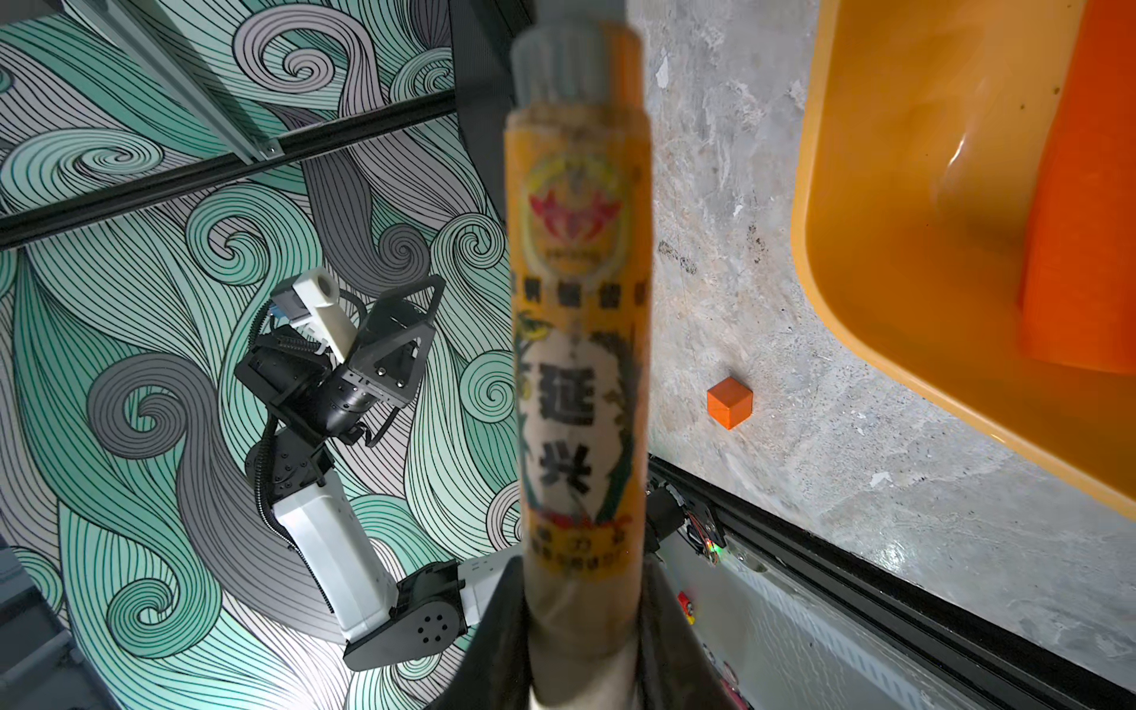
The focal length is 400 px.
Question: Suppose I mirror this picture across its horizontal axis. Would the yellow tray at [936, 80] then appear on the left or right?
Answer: right

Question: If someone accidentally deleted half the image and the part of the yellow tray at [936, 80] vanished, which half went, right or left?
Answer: right

